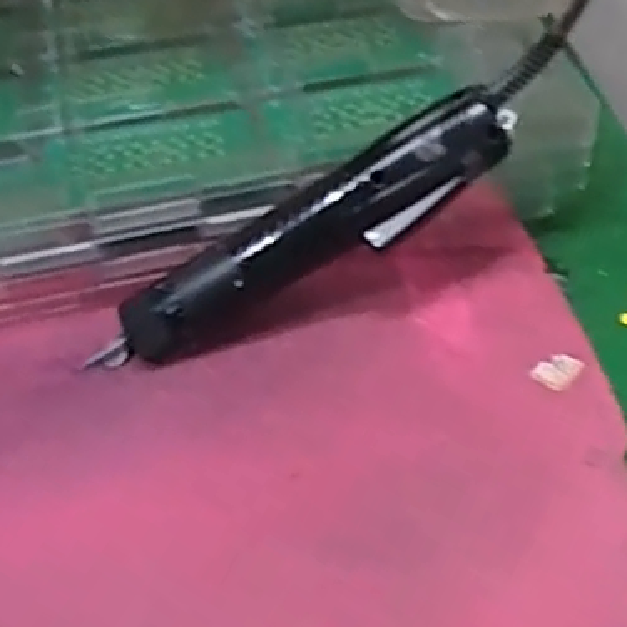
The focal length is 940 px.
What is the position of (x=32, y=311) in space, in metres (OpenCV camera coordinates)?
(-0.138, -0.001, 0.462)

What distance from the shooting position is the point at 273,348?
45.2 centimetres

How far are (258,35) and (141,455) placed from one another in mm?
256

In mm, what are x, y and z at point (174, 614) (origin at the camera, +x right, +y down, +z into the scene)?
(-54, 117, 377)

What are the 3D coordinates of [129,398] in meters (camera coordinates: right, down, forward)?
(-0.085, 0.039, 0.440)

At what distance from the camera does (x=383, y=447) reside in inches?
16.54

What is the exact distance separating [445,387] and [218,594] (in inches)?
5.38

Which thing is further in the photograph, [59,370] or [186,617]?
[59,370]

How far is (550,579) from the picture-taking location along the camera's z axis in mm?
383

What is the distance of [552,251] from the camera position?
493 mm

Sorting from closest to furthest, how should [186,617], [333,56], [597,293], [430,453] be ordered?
[186,617] → [430,453] → [597,293] → [333,56]

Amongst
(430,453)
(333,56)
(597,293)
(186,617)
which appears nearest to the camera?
(186,617)

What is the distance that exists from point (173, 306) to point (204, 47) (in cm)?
19.2

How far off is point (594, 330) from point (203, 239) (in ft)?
0.638

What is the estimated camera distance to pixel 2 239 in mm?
443

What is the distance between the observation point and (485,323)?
45.5 centimetres

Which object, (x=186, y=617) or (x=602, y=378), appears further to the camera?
(x=602, y=378)

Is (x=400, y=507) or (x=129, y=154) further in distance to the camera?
(x=129, y=154)

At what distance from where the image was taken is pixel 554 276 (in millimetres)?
478

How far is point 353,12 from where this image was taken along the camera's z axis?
55.5cm

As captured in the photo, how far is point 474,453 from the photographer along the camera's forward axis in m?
0.417

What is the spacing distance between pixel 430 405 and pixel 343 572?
87 mm

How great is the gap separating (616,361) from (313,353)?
141 millimetres
